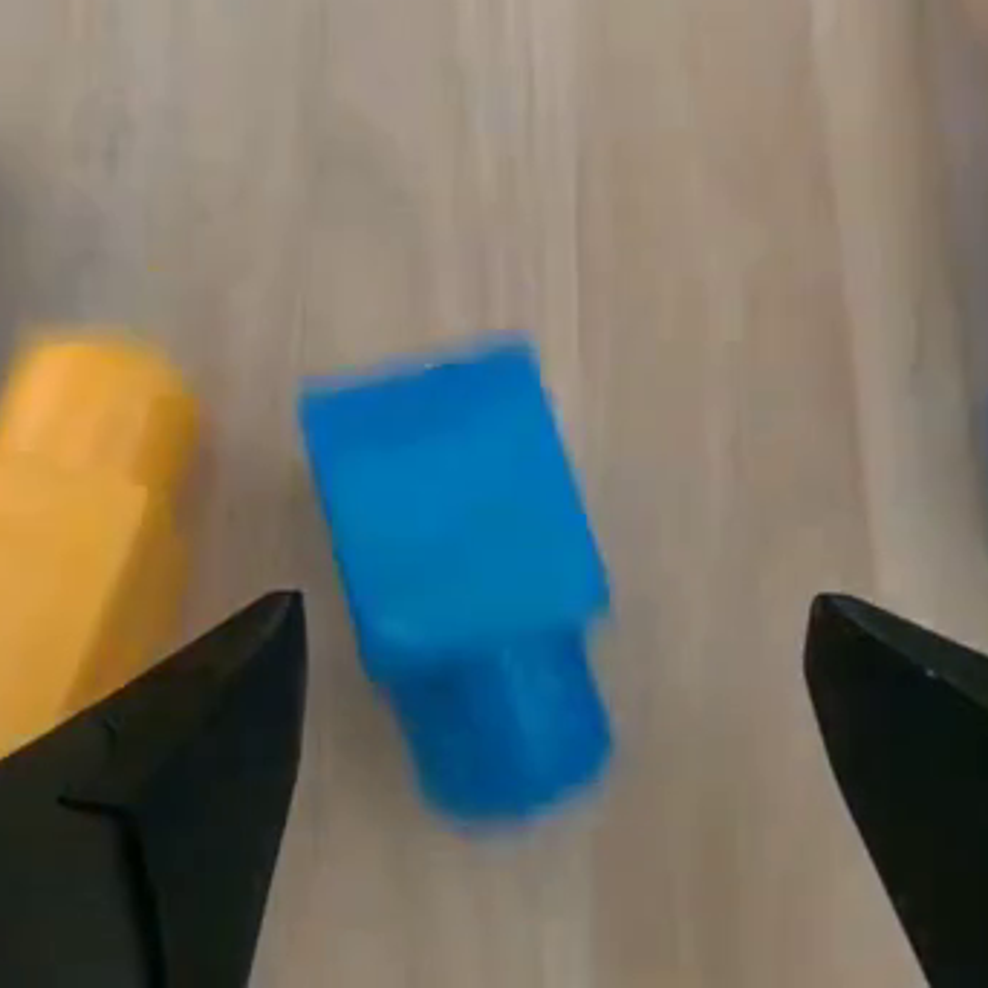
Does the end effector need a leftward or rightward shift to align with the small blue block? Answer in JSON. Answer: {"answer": "left"}
